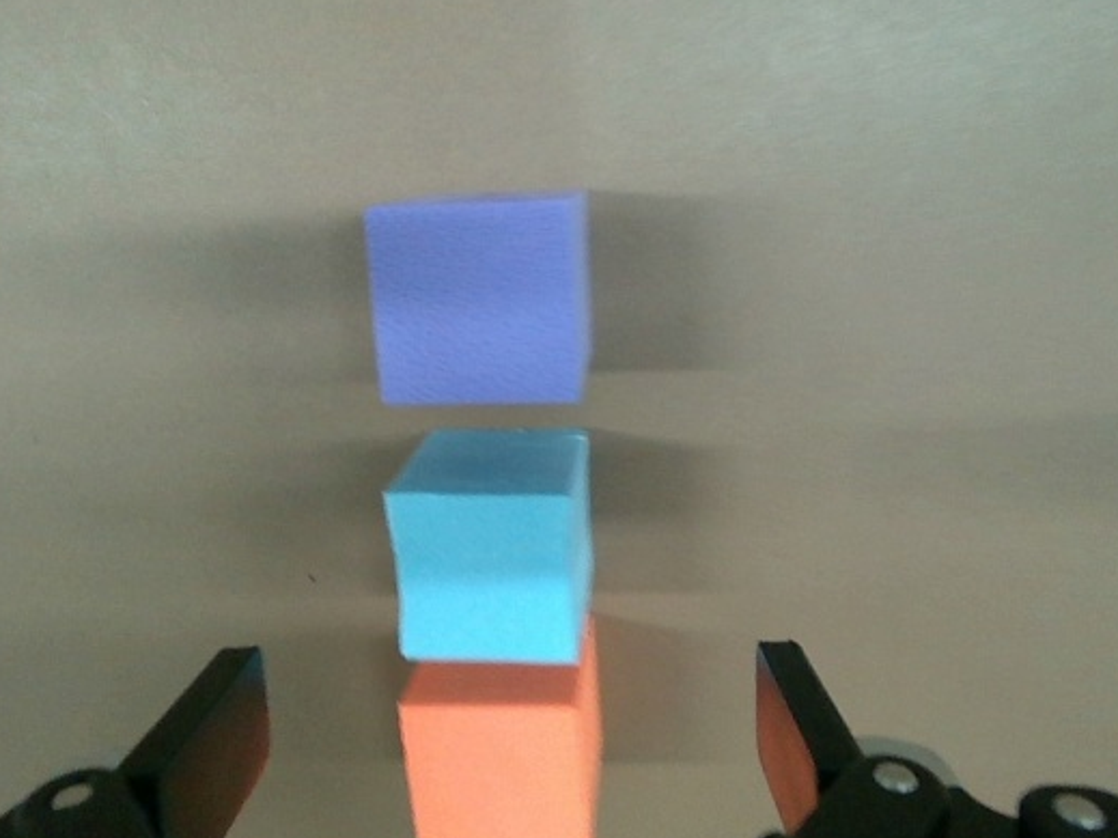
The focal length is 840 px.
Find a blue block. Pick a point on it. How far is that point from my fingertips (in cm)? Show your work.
Where the fingertips would meet: at (512, 660), depth ≈ 16.4 cm
Blue block: at (487, 505), depth ≈ 24.9 cm
Ahead = object depth - fingertip depth = 24.9 - 16.4 = 8.5 cm
Right of the fingertips ≈ -1.3 cm
Down from the fingertips ≈ -1.5 cm
Total distance = sqrt(ahead^2 + right^2 + down^2) = sqrt(8.5^2 + (-1.3)^2 + (-1.5)^2) = 8.7 cm
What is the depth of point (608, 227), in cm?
28.9
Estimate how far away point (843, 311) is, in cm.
28.7
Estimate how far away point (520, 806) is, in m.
0.286
